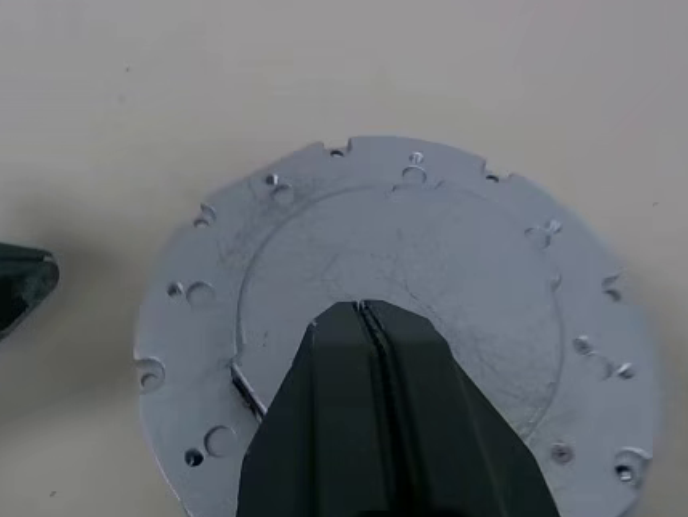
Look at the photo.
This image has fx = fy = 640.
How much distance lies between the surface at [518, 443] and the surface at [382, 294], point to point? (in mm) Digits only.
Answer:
46
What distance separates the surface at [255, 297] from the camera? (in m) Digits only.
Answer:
0.109
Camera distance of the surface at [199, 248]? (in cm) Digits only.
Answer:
11.4
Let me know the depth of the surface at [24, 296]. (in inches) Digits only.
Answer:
5.5
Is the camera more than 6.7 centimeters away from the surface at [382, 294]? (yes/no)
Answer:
yes
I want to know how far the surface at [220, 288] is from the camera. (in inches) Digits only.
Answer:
4.3
